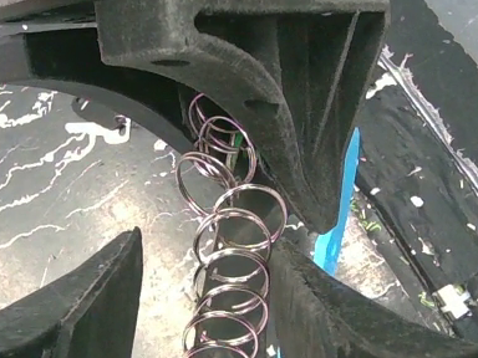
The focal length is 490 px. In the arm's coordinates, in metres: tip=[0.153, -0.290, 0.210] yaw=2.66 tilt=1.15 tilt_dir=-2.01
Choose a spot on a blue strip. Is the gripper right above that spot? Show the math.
Blue strip: pixel (330, 256)
Where the gripper would land: (235, 291)
Offset right in the image: about 0.050 m
Offset up in the image: about 0.008 m
Image right, in the arm's axes = (cos(yaw), sin(yaw)) = (cos(2.66), sin(2.66)) = (-0.886, 0.463)
Image up, in the arm's axes = (-sin(yaw), cos(yaw)) = (-0.463, -0.886)
Move = offset right * image right + offset up * image up = 0.050 * (-0.886, 0.463) + 0.008 * (-0.463, -0.886) = (-0.048, 0.016) m
New position = tip + move = (0.153, -0.290) + (-0.048, 0.016) = (0.105, -0.274) m
Distance to move = sqrt((-0.048)^2 + 0.016^2) = 0.051 m
Lined up (within 0.02 m)? 0.051 >= 0.02, so no
